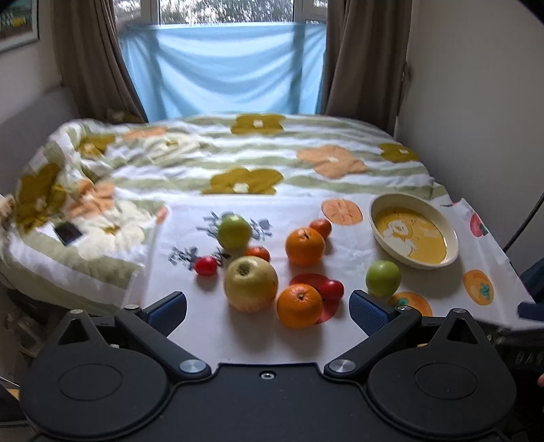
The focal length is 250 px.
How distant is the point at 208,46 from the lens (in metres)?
1.224

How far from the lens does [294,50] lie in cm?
129.2

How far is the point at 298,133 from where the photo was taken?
115.6 centimetres

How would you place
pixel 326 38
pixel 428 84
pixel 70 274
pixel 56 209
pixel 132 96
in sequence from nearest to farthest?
1. pixel 70 274
2. pixel 56 209
3. pixel 428 84
4. pixel 326 38
5. pixel 132 96

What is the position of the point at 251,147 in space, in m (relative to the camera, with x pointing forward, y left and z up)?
(1.050, 0.069, 0.382)

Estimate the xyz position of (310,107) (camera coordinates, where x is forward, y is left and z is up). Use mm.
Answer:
(1589, -297, 889)

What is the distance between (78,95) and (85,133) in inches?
17.65

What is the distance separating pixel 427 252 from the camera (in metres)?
0.403

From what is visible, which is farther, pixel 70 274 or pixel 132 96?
pixel 132 96

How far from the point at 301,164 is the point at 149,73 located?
124.9cm

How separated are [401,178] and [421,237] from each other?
0.598 metres

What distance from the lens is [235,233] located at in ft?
1.250

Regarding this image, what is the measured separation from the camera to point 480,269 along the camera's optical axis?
1.245 feet

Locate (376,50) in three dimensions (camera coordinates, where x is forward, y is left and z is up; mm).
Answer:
(1132, -664, 1134)

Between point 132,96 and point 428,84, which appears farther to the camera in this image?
point 132,96

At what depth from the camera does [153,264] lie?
0.375 m

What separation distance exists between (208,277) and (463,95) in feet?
4.238

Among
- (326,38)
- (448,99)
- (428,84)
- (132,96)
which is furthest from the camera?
(132,96)

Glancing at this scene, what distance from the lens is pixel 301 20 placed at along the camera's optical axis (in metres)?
1.142

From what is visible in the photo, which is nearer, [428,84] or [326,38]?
[428,84]

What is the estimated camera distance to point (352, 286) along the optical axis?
1.187 feet

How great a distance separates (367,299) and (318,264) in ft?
0.898

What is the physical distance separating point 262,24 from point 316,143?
917 millimetres
